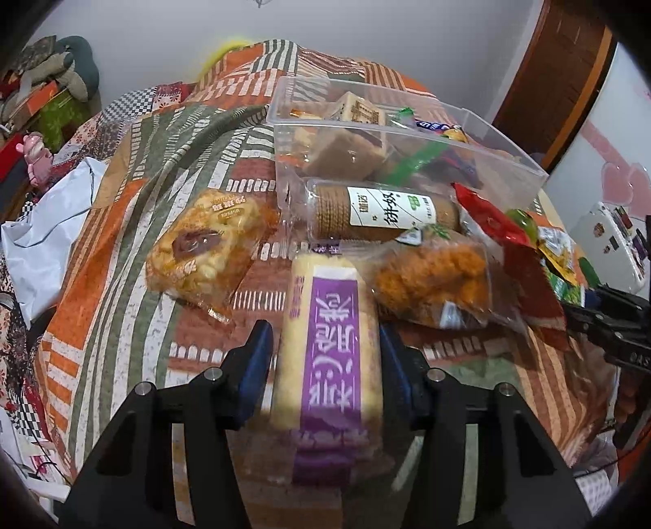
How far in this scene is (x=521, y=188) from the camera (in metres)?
0.177

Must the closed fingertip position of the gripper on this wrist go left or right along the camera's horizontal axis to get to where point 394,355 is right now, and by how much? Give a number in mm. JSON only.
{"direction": "right", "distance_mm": 26}

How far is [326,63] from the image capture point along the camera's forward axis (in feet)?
1.692

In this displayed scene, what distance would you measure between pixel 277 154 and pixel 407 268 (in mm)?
107

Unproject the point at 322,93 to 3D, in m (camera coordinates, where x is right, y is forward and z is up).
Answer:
(-0.004, 0.233, 0.189)

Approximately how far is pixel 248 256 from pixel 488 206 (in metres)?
0.145

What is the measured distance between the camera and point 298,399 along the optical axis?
0.265 ft

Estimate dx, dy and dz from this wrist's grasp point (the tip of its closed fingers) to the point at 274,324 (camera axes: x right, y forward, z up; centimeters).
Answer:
(-2.6, -0.6, 0.3)

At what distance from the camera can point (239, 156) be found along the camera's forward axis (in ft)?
0.712

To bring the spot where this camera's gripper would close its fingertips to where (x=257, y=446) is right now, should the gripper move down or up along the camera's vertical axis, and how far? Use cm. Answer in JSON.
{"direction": "down", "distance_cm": 4.3}

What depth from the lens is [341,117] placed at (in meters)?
0.158

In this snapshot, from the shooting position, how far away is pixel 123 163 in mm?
234

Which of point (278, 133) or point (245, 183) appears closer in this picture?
point (278, 133)

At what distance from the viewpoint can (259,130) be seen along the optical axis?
0.800ft

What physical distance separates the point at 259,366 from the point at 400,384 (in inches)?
2.03

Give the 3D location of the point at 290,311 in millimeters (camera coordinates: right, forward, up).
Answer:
(-16, 109, -22)

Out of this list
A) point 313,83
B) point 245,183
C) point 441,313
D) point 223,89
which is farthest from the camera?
point 223,89

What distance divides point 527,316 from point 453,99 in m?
2.186

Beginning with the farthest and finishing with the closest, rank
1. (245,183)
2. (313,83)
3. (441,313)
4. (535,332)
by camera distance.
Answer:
(313,83) → (245,183) → (535,332) → (441,313)

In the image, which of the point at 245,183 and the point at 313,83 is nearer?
the point at 245,183

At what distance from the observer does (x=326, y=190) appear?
0.142m

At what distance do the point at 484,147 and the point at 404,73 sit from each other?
160.1cm

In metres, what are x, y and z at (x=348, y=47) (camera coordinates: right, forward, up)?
(0.137, 1.088, 1.296)

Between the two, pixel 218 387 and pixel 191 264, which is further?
pixel 191 264

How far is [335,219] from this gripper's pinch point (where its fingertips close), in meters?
0.060

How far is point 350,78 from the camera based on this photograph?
1.637 feet

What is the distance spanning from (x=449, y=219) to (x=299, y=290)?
0.109m
